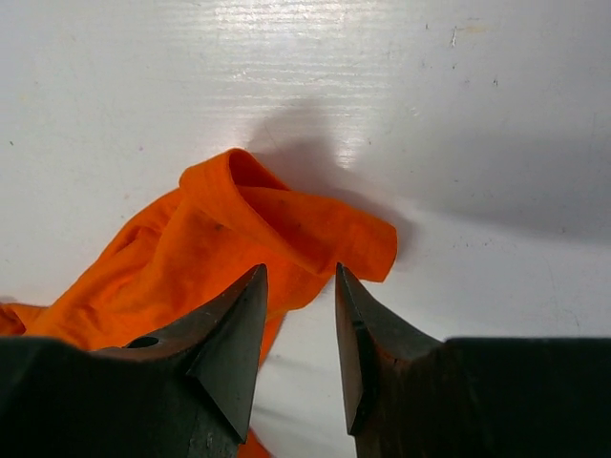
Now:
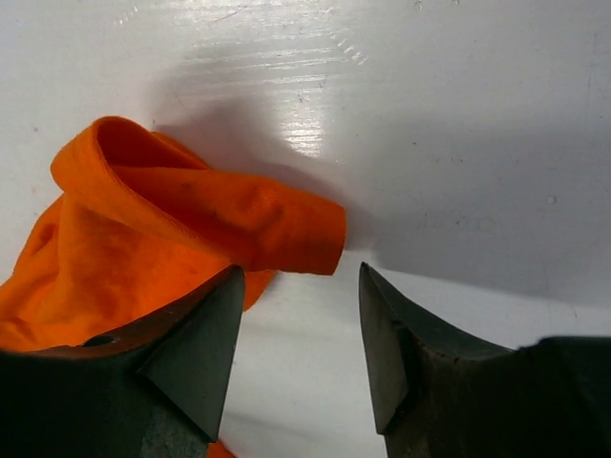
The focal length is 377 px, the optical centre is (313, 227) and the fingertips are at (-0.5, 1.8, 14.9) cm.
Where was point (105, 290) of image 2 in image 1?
[181, 284]
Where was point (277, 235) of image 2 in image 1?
[343, 246]
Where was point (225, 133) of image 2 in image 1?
[304, 162]
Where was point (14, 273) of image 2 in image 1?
[95, 266]
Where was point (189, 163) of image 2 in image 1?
[276, 184]
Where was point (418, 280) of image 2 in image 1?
[450, 290]
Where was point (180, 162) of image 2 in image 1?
[271, 183]
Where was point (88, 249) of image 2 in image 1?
[182, 247]
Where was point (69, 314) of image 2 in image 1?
[145, 303]
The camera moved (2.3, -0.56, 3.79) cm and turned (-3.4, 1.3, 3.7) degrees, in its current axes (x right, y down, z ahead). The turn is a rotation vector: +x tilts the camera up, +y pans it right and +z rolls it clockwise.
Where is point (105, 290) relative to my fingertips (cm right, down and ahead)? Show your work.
Same point in image 1: (181, 284)
Lens distortion: small
Corrected for the turn = (181, 284) rotated by (3.4, -1.3, -3.7) degrees = (176, 270)
Disparity in x = 176 - 105 = 71 px
Pixels from centre = 176 - 313 = -137 px
Depth = (focal length × move right - pixels from centre × move ahead) / disparity = (377 × 2.3 - (-137) × 3.79) / 71 = (867.1 - (-519.23)) / 71 = 1386.33 / 71 = 19.5 cm
Right of the camera = (x - centre x) × depth / focal length = (105 - 313) × 19.5 / 377 = -10.8 cm
Down from the camera = (y - centre y) × depth / focal length = (290 - 227) × 19.5 / 377 = 3.3 cm
Offset = (right, down, depth) - fingertips = (-10.8, 3.3, 19.5) - (-0.5, 1.8, 14.9) = (-10.3, 1.5, 4.6) cm
Between the fingers? no
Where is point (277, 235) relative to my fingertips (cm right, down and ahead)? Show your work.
Same point in image 1: (343, 246)
Lens distortion: small
Corrected for the turn = (343, 246) rotated by (3.4, -1.3, -3.7) degrees = (335, 222)
Disparity in x = 335 - 277 = 58 px
Pixels from centre = 335 - 313 = 22 px
Depth = (focal length × move right - pixels from centre × move ahead) / disparity = (377 × 2.3 - 22 × 3.79) / 58 = (867.1 - 83.38) / 58 = 783.72 / 58 = 13.5 cm
Right of the camera = (x - centre x) × depth / focal length = (277 - 313) × 13.5 / 377 = -1.3 cm
Down from the camera = (y - centre y) × depth / focal length = (235 - 227) × 13.5 / 377 = 0.3 cm
Offset = (right, down, depth) - fingertips = (-1.3, 0.3, 13.5) - (-0.5, 1.8, 14.9) = (-0.8, -1.5, -1.4) cm
Between the fingers? no
